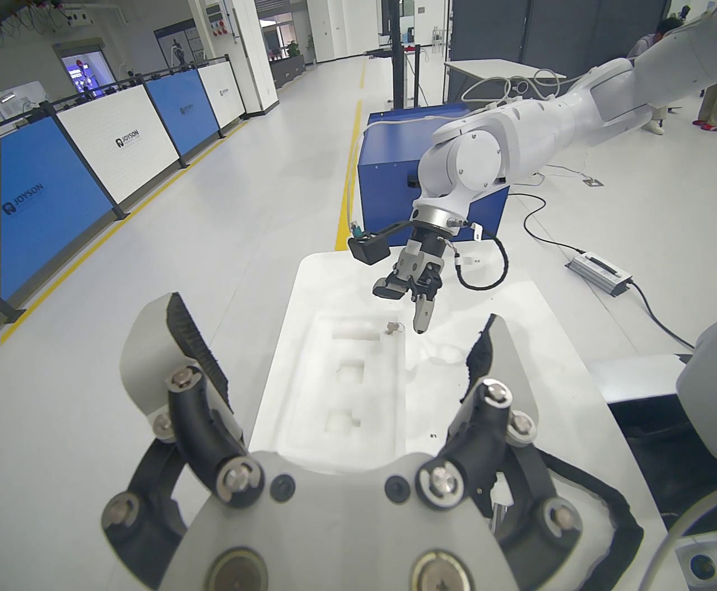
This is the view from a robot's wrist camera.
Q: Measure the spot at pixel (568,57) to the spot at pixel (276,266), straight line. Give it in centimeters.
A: They're about 431.7 cm apart.
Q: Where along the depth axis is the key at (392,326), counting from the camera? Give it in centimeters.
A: 54.8 cm, roughly.
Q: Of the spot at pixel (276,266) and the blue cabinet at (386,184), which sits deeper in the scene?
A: I think the spot at pixel (276,266).
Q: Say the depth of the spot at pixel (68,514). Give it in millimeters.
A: It's roughly 884 mm from the lens.
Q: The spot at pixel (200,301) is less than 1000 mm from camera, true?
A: No.
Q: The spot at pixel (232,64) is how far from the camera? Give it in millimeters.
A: Looks like 4822 mm.
